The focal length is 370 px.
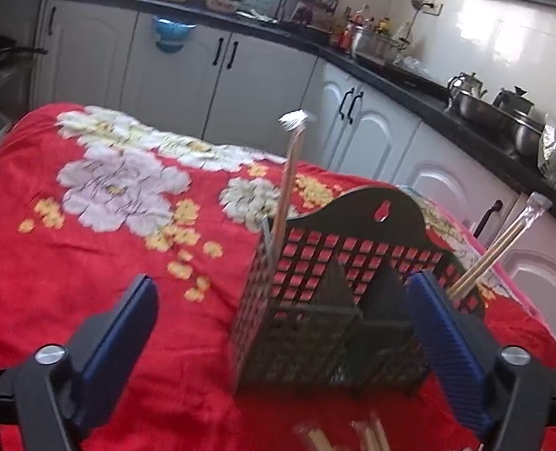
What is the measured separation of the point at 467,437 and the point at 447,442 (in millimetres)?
26

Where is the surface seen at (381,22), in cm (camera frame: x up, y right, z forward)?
(117.5, 61.1, 189.3)

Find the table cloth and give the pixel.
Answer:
[47,285]

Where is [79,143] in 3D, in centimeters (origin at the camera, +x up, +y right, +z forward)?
(10.5, -27.0, 45.0)

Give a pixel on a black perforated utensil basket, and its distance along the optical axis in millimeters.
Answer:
(327, 316), 229 millimeters

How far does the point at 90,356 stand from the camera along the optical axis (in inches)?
2.90

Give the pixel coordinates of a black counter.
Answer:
(460, 116)

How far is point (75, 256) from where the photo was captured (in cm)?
31.9

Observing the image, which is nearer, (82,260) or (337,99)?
(82,260)

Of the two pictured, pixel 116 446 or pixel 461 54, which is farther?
pixel 461 54

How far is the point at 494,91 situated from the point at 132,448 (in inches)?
63.14

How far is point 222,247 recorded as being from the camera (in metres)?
0.408

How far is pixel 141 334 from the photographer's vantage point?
0.324ft

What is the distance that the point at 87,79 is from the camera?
138.8 cm

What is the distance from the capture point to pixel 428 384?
32.1cm

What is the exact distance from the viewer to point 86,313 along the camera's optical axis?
0.271 meters

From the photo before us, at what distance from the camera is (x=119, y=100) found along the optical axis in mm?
1486

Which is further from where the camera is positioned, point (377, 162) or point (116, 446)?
point (377, 162)

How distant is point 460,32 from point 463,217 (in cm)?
120.8

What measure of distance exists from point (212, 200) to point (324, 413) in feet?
0.961
